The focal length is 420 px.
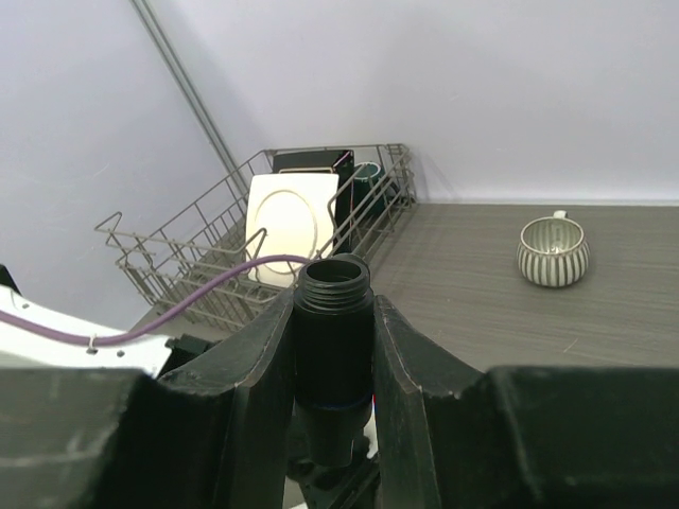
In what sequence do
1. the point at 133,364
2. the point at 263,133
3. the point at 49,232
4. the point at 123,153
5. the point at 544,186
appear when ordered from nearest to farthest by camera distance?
the point at 133,364 < the point at 544,186 < the point at 49,232 < the point at 123,153 < the point at 263,133

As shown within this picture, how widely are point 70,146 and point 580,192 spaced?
102.4cm

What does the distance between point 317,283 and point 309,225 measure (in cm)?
62.7

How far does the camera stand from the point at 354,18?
755 millimetres

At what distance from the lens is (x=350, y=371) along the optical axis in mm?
120

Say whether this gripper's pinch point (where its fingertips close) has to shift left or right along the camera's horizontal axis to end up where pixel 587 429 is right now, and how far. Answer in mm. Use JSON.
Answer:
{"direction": "right", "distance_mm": 21}

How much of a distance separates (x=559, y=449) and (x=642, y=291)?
26.74 inches

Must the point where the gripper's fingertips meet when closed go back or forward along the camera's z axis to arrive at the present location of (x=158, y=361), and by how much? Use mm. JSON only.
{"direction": "forward", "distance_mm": 188}

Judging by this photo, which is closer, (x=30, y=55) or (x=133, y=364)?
(x=133, y=364)

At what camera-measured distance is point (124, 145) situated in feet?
3.124

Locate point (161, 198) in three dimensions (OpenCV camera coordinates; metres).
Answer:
(-0.449, -0.138, 1.037)

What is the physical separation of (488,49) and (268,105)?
52.1 cm

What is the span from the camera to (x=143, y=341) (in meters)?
0.348

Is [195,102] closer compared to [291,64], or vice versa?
[291,64]

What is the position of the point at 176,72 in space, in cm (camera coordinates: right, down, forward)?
(-41.1, -45.3, 103.0)

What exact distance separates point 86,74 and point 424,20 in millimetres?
707

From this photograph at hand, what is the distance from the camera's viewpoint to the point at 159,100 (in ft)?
3.317

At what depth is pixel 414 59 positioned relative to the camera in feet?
2.475

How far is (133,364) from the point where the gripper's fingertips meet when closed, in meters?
0.256

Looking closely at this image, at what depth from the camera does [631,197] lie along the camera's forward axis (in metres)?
0.728

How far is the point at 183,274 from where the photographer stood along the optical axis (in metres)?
1.033

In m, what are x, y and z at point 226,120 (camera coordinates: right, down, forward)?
(-0.304, -0.354, 1.097)

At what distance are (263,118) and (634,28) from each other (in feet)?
2.487

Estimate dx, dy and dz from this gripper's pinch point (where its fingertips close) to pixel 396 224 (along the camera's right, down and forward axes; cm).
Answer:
(12.1, -8.2, 74.4)

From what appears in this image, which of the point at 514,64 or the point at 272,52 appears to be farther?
the point at 272,52

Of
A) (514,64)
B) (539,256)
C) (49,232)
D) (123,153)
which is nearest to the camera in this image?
(539,256)

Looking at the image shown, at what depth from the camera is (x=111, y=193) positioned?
93.9cm
